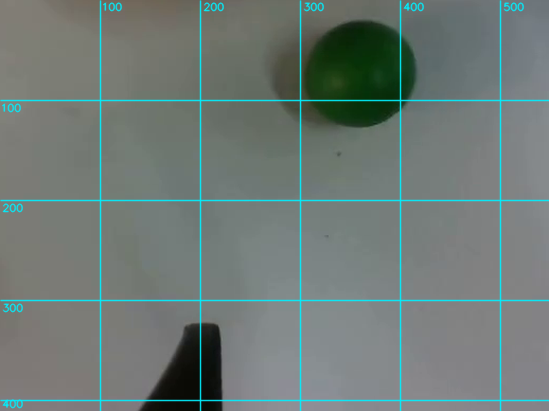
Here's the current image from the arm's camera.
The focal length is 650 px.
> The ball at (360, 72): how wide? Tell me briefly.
The width across the ball at (360, 72) works out to 4.3 centimetres.
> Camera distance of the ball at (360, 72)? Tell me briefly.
The ball at (360, 72) appears at a camera distance of 24.7 centimetres.
